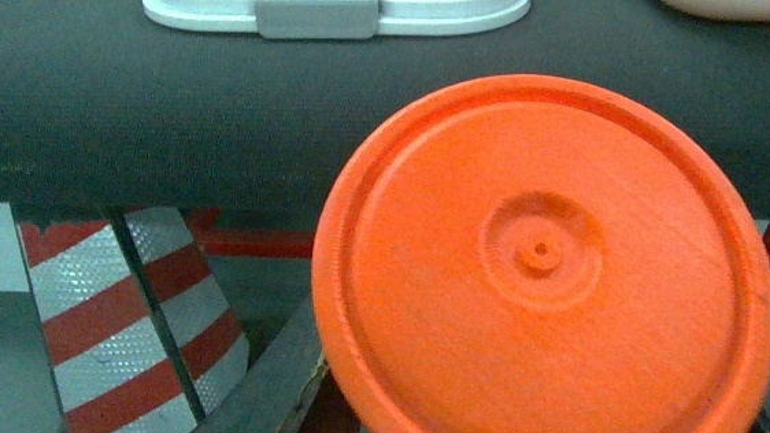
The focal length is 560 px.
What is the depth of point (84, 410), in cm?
67.9
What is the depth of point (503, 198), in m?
0.065
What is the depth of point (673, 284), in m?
0.062
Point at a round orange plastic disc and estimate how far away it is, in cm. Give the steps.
Position in the image: (543, 281)
Edges: (313, 267), (769, 267)
Apparent size = 769 - 313 = 456 px
Physical size: about 5.2 cm
Depth = focal length * physical size / apparent size = 560 * 5.2 / 456 = 6.4 cm
